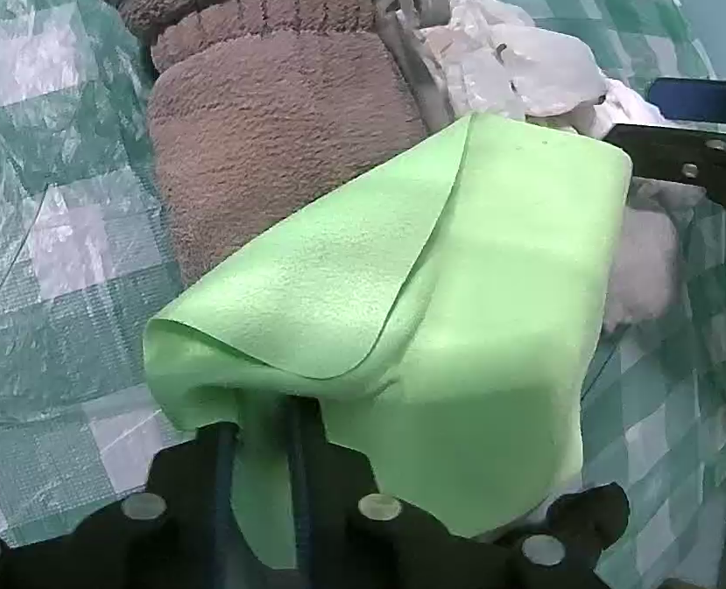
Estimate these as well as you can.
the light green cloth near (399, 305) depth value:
11.5 cm
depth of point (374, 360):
11.0 cm
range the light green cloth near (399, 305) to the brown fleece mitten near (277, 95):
5.1 cm
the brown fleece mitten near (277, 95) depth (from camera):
10.6 cm
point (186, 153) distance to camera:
10.8 cm
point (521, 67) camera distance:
15.9 cm
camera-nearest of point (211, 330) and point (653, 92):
point (211, 330)
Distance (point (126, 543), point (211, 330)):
4.3 cm
